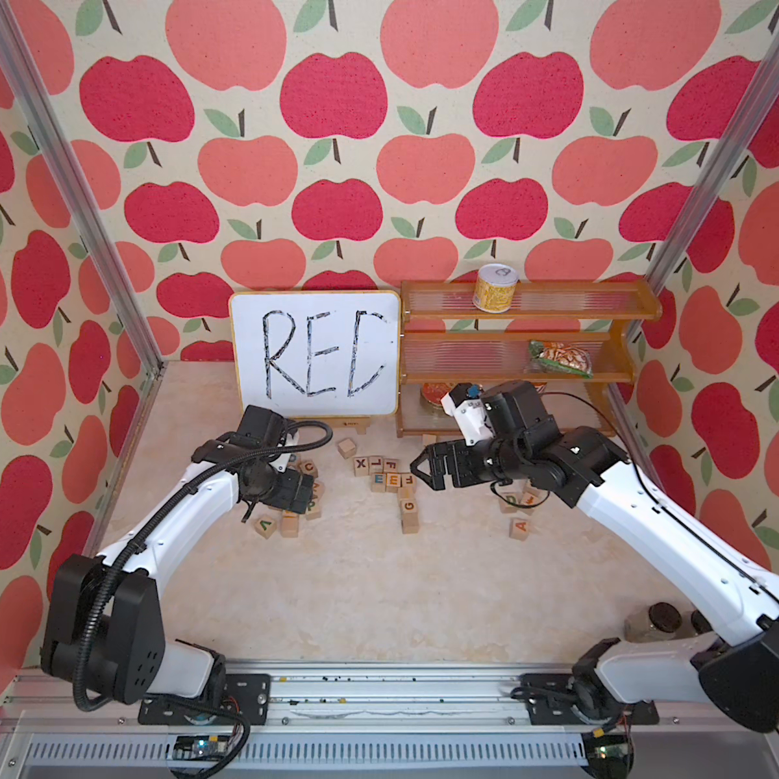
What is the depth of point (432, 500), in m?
0.980
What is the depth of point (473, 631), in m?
0.820
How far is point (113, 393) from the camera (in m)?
1.075
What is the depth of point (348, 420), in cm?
104.3
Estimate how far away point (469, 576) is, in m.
0.883
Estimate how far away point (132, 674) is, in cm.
42.7
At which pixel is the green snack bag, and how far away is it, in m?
(563, 356), 0.955 m
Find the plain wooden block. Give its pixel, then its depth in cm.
(347, 449), 103.2 cm
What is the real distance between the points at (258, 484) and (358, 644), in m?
0.362
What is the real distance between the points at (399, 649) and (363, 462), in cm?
36.0
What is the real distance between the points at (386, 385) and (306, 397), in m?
0.175
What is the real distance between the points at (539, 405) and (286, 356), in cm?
56.5
